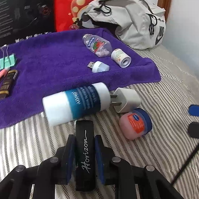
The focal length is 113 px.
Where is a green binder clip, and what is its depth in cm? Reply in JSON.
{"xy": [7, 61], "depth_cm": 19.0}
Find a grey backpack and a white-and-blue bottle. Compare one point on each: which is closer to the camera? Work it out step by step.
Grey backpack: pixel (132, 20), depth ≈ 21.6 cm
White-and-blue bottle: pixel (77, 104), depth ≈ 11.9 cm
Compare the depths: 11.9 < 21.6
Closer: white-and-blue bottle
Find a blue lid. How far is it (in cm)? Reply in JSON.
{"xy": [146, 119], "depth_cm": 12.3}
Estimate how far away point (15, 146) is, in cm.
11.6
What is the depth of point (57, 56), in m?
0.218
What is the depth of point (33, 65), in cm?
19.8
